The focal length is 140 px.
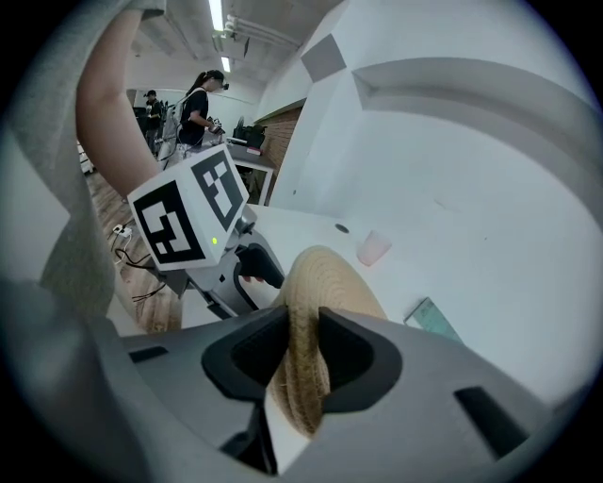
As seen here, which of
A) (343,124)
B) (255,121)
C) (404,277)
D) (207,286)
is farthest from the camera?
(255,121)

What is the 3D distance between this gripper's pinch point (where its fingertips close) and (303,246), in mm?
287

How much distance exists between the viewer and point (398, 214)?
0.468m

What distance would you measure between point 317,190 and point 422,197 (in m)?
0.554

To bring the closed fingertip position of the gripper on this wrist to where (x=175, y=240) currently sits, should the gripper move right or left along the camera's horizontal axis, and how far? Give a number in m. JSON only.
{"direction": "left", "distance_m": 0.077}

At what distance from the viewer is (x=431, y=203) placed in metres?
0.365

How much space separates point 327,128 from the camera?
0.617m

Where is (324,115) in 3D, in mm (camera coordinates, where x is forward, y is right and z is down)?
(575, 110, -602)

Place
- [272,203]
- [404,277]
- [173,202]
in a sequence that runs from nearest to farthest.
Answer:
[173,202] < [404,277] < [272,203]

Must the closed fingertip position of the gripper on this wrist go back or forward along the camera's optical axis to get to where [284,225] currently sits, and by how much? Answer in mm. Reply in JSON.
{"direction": "forward", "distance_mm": 333}

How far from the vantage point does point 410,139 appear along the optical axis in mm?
403

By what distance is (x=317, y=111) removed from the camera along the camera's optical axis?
0.637m

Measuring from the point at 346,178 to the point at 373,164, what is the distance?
0.168 metres

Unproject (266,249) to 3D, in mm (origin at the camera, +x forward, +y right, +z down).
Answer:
(192, -50, 17)

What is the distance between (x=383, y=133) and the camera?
498 mm

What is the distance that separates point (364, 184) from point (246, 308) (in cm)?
66.4

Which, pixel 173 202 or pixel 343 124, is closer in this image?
pixel 173 202

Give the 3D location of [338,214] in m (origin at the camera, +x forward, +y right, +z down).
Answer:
(0.739, 0.194, -0.120)

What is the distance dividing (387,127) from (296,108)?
1.421 meters

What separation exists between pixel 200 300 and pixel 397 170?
69.6 centimetres

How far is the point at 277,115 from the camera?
6.749 ft

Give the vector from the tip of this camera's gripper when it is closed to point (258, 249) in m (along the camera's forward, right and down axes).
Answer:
(0.075, -0.050, -0.037)

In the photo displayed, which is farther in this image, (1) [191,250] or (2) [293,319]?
(2) [293,319]

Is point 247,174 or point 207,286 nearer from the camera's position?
point 207,286

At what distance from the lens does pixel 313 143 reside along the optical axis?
65.2cm

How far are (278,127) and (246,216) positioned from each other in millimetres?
2493

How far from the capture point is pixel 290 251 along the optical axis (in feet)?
1.167
